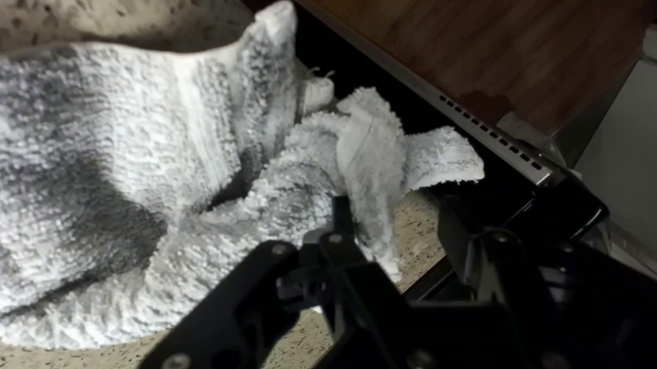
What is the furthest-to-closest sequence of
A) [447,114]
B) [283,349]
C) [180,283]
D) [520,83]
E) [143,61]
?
[520,83] → [447,114] → [283,349] → [180,283] → [143,61]

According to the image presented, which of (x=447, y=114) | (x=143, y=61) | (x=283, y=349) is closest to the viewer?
(x=143, y=61)

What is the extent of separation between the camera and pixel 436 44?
1.25 metres

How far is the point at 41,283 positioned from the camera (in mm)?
134

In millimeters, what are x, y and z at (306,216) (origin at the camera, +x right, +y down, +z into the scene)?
(-10, 13, 151)

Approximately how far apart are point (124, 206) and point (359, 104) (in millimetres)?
102

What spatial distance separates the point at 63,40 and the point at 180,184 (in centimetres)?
6.0

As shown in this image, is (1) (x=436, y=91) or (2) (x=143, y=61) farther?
(1) (x=436, y=91)

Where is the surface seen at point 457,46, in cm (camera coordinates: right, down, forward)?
(43.4, -47.9, 129.8)

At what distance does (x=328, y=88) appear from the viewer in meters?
0.16

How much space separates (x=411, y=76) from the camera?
1.501 feet

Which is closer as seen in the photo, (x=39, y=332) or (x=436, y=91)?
(x=39, y=332)

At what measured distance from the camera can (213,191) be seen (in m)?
0.15

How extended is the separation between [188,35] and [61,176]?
6.4 cm

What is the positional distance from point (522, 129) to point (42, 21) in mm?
1930

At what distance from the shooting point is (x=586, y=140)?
2152mm

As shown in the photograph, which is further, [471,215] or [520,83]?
[520,83]

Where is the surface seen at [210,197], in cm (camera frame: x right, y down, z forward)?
(-4.9, 0.5, 15.3)

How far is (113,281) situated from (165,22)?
99mm

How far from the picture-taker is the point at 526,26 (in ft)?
4.54

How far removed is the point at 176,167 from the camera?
5.63 inches

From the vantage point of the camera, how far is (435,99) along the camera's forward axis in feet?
1.39

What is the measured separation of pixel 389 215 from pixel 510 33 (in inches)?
58.36
